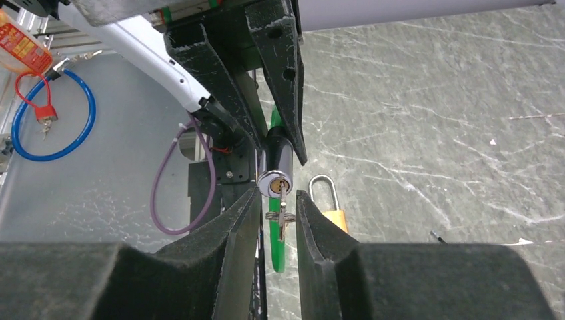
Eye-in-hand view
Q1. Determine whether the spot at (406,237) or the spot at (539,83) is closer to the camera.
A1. The spot at (406,237)

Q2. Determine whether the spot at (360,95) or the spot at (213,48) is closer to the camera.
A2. The spot at (213,48)

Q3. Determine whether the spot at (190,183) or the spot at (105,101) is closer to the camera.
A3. The spot at (190,183)

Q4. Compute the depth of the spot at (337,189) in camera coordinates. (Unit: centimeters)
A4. 51.5 cm

